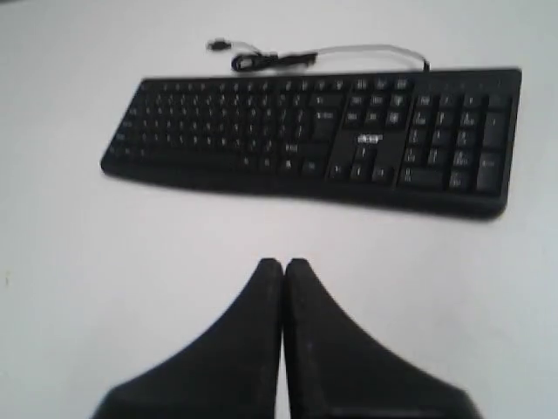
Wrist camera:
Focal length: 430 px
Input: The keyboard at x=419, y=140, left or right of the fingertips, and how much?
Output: Right by 11.9 centimeters.
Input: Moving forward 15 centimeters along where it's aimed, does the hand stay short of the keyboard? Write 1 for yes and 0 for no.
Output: 1
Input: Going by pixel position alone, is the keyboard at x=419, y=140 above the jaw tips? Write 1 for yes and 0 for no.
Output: 1.
